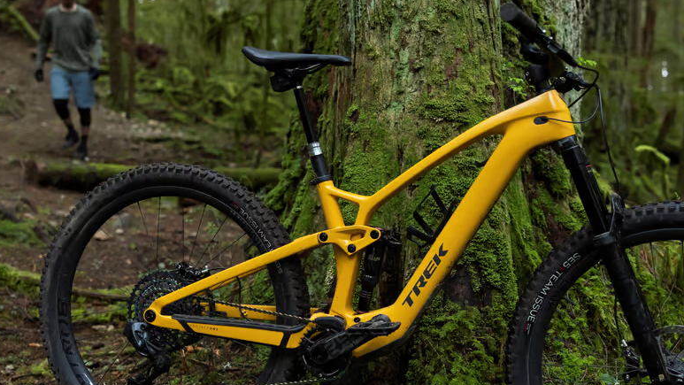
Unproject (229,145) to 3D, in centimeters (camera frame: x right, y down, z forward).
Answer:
(-190, -79, 1126)

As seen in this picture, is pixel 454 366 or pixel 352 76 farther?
pixel 352 76

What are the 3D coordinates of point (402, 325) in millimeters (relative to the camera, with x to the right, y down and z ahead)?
(226, 496, 2409)

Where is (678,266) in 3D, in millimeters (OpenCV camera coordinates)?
(1599, 353, 2998)

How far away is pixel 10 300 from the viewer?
14.1ft

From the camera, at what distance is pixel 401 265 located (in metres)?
2.69

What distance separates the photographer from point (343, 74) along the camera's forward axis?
2.97 meters

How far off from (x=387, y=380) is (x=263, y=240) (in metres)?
0.78

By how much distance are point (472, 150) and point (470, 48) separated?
43 cm

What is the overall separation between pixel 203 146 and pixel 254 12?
284 cm

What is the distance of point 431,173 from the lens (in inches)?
105

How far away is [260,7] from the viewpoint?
31.3 ft

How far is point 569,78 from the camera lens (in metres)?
2.21

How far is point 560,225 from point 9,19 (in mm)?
17687

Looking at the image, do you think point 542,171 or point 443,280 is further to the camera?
point 542,171

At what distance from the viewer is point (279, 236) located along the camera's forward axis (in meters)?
2.63

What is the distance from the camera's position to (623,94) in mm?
8023

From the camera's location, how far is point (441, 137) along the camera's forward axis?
2.66 meters

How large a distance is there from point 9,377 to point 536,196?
2.78 m

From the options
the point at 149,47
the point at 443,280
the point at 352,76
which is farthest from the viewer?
the point at 149,47

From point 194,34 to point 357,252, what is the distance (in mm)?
9904

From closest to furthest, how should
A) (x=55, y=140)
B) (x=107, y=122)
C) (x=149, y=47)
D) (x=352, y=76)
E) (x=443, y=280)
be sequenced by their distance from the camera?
(x=443, y=280)
(x=352, y=76)
(x=55, y=140)
(x=107, y=122)
(x=149, y=47)

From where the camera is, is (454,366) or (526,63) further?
(526,63)
